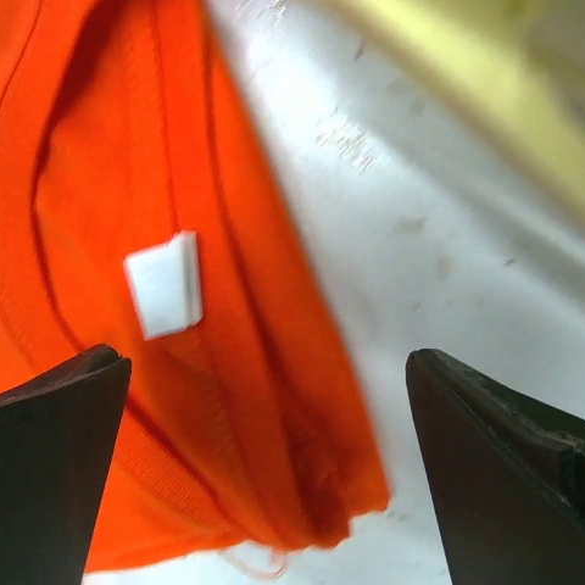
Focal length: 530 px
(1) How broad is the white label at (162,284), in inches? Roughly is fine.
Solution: about 1 in
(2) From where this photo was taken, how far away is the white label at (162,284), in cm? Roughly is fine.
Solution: about 17 cm
